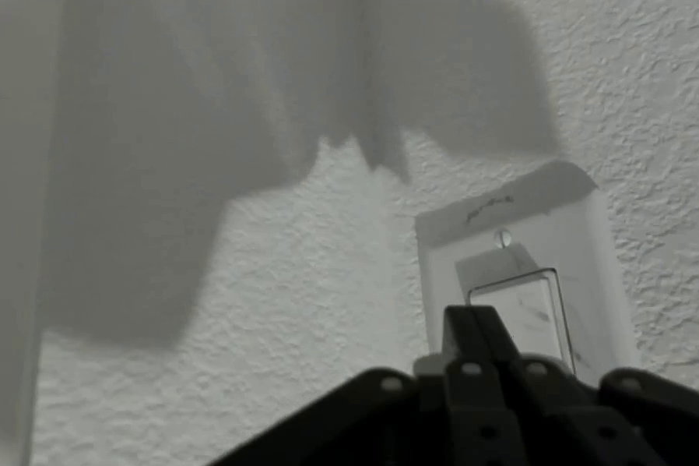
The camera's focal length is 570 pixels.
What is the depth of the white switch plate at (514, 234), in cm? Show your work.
Physical span ≈ 7.3 cm
Edges: (424, 305), (617, 262)
Span in the image = √((617 − 424)² + (305 − 262)²) = 198 px
Distance from the camera = focal length × physical span / span in the image = 570 × 7.3 / 198 = 21.0 cm
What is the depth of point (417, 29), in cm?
25.6
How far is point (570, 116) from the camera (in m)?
0.202
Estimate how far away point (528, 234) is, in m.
0.202
